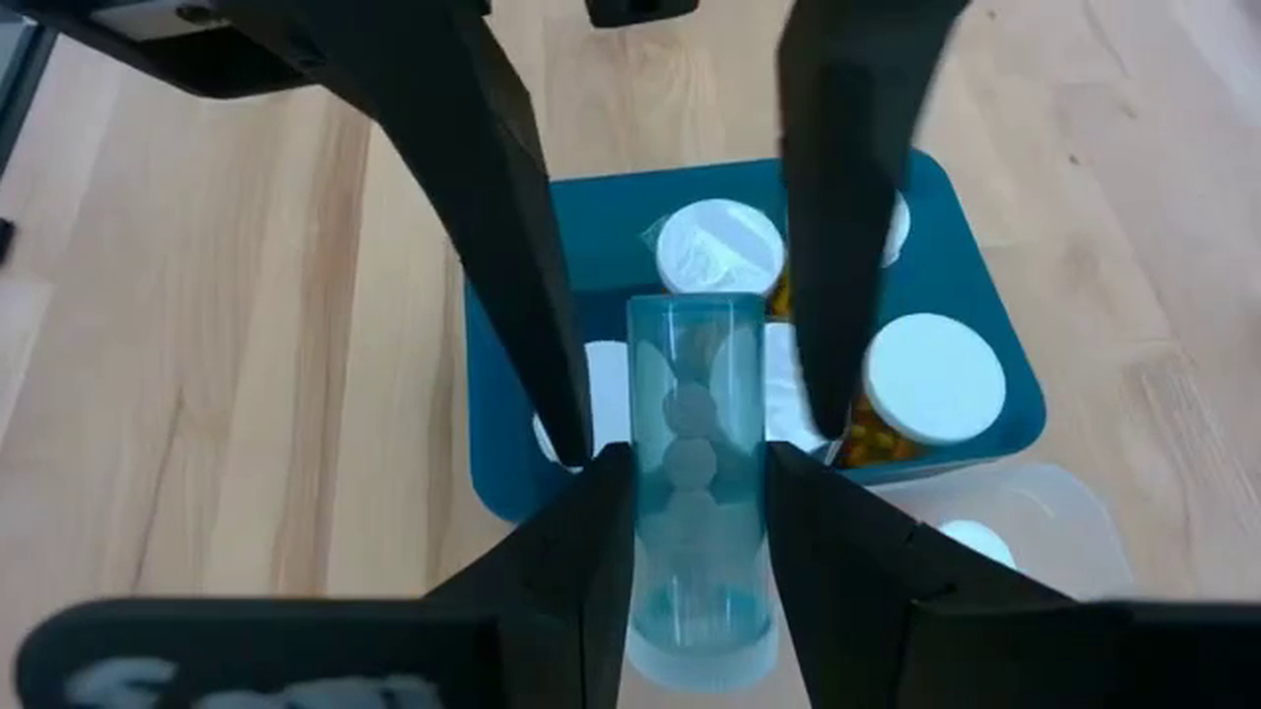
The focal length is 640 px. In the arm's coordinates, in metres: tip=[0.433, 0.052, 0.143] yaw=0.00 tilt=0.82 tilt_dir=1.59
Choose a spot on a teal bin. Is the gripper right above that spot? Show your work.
Teal bin: pixel (509, 444)
Where the gripper would land: (695, 464)
Gap right in the picture ≈ -0.052 m
Gap up in the picture ≈ 0.033 m
Picture right, in the arm's axes = (cos(yaw), sin(yaw)) = (cos(0.00), sin(0.00)) = (1.000, 0.000)
Picture up, in the arm's axes = (-sin(yaw), cos(yaw)) = (0.000, 1.000)
Move = gap right × picture right + gap up × picture up = -0.052 × (1.000, 0.000) + 0.033 × (0.000, 1.000) = (-0.052, 0.033) m
New position = tip + move = (0.433, 0.052) + (-0.052, 0.033) = (0.381, 0.085) m
Length of the move = √((-0.052)² + 0.033²) = 0.062 m
Lined up (within 0.02 m)? 0.062 ≥ 0.02, so no
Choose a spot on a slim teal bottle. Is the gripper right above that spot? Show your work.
Slim teal bottle: pixel (692, 491)
Where the gripper would land: (695, 464)
Gap right in the picture ≈ -0.001 m
Gap up in the picture ≈ -0.007 m
Picture right, in the arm's axes = (cos(yaw), sin(yaw)) = (cos(0.00), sin(0.00)) = (1.000, 0.000)
Picture up, in the arm's axes = (-sin(yaw), cos(yaw)) = (0.000, 1.000)
Move = gap right × picture right + gap up × picture up = -0.001 × (1.000, 0.000) + (-0.007) × (0.000, 1.000) = (-0.001, -0.007) m
New position = tip + move = (0.433, 0.052) + (-0.001, -0.007) = (0.432, 0.045) m
Length of the move = √((-0.001)² + (-0.007)²) = 0.007 m
Lined up (within 0.02 m)? 0.007 < 0.02, so yes
